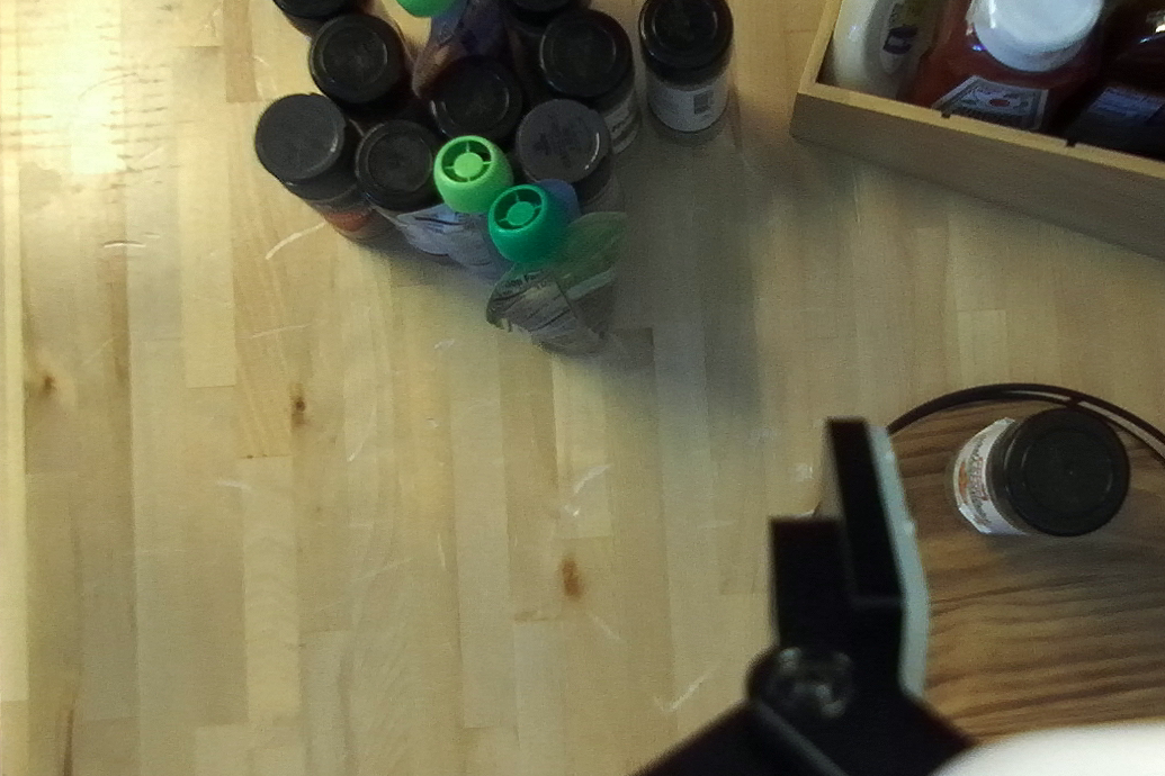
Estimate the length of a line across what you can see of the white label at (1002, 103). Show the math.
Real size ~ 4.9 cm
Opposite edges: (947, 93), (1045, 111)
Size in the image = sqrt((1045 - 947)**2 + (111 - 93)**2) = 100 px
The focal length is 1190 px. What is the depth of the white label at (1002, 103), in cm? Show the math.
Distance = focal length * real size / size in the image = 1190 * 4.9 / 100 = 58.3 cm
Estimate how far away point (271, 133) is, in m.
0.54
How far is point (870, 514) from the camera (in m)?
0.12
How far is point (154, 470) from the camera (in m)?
0.63
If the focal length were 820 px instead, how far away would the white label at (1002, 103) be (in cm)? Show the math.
Distance = focal length * real size / size in the image = 820 * 4.9 / 100 = 40.2 cm
